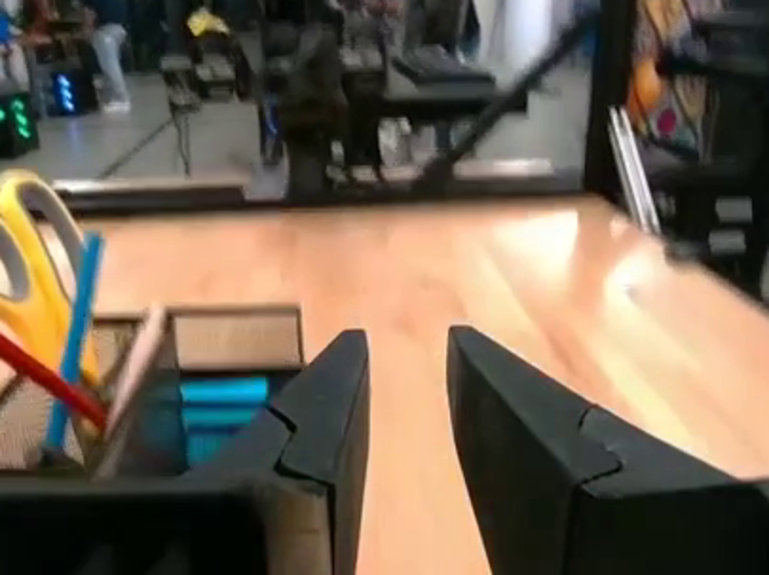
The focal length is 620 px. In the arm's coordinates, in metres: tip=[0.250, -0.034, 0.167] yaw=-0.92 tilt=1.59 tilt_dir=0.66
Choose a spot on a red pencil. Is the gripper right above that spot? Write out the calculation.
Red pencil: at (35, 372)
Spot straight below the gripper: below the picture
Gap right in the picture ≈ -0.123 m
Gap up in the picture ≈ 0.094 m
Picture right, in the arm's axes = (cos(yaw), sin(yaw)) = (cos(-0.92), sin(-0.92)) = (0.606, -0.796)
Picture up, in the arm's axes = (-sin(yaw), cos(yaw)) = (0.796, 0.606)
Move = gap right · picture right + gap up · picture up = -0.123 · (0.606, -0.796) + 0.094 · (0.796, 0.606) = (0.000, 0.155) m
New position = tip + move = (0.250, -0.034) + (0.000, 0.155) = (0.250, 0.121) m
Length of the move = √(0.000² + 0.155²) = 0.155 m
Lined up (within 0.02 m)? 0.155 ≥ 0.02, so no
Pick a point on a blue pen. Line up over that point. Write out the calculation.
Blue pen: at (86, 279)
Spot straight below the gripper: below the picture
Gap right in the picture ≈ -0.119 m
Gap up in the picture ≈ 0.136 m
Picture right, in the arm's axes = (cos(yaw), sin(yaw)) = (cos(-0.92), sin(-0.92)) = (0.606, -0.796)
Picture up, in the arm's axes = (-sin(yaw), cos(yaw)) = (0.796, 0.606)
Move = gap right · picture right + gap up · picture up = -0.119 · (0.606, -0.796) + 0.136 · (0.796, 0.606) = (0.036, 0.177) m
New position = tip + move = (0.250, -0.034) + (0.036, 0.177) = (0.286, 0.143) m
Length of the move = √(0.036² + 0.177²) = 0.181 m
Lined up already (within 0.02 m)? 0.181 ≥ 0.02, so no
